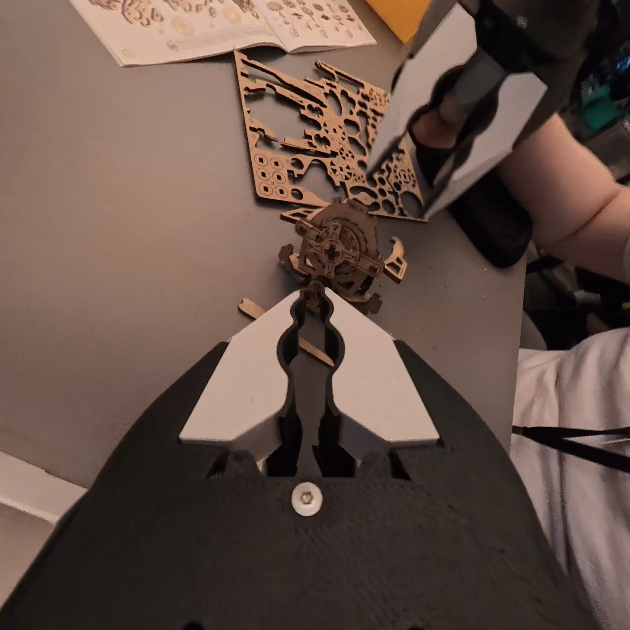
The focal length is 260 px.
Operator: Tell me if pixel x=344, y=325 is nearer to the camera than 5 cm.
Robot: no
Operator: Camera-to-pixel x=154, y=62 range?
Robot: 18.3 cm
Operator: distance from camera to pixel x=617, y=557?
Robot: 21.1 cm
